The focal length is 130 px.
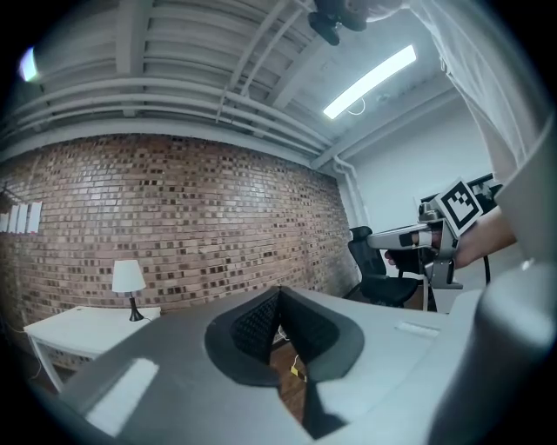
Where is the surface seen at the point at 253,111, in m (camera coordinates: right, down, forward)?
(-0.305, -1.453, 1.432)

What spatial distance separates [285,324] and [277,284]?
4.347 feet

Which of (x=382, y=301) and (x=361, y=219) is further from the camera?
(x=361, y=219)

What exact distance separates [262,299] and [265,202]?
1.42 m

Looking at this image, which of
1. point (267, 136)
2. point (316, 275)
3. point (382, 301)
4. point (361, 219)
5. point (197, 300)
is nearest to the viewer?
point (197, 300)

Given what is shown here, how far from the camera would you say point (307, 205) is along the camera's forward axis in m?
1.89

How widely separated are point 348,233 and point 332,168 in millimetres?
1297

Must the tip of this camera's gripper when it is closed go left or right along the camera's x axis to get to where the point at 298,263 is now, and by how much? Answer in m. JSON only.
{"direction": "right", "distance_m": 0.259}

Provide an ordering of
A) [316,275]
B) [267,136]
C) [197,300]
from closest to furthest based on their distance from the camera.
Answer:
[197,300] < [316,275] < [267,136]

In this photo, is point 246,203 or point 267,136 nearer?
point 246,203

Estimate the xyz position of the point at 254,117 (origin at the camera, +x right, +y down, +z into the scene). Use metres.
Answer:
(-0.249, -1.163, 1.243)

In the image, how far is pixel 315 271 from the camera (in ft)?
5.37

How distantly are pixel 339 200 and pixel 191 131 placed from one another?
272.1 centimetres

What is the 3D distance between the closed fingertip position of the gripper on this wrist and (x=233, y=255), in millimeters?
1125

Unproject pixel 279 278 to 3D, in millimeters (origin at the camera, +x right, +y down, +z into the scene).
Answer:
(33, 616, 1323)

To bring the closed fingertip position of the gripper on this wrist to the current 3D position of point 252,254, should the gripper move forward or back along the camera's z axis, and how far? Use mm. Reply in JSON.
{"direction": "forward", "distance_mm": 1128}

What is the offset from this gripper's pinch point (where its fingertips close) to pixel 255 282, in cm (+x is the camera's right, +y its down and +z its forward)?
(-21.0, 53.2, 106.1)

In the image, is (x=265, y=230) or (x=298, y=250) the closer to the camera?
(x=265, y=230)

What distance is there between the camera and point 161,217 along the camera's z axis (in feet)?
2.82

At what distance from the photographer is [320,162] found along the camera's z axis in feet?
6.94

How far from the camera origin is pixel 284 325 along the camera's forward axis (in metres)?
0.10

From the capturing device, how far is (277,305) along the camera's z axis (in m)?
0.10

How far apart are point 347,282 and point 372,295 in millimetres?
976

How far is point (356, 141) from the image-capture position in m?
1.61

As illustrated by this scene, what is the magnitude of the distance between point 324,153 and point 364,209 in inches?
46.69

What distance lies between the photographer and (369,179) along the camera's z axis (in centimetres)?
202.5

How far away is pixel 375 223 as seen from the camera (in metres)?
1.96
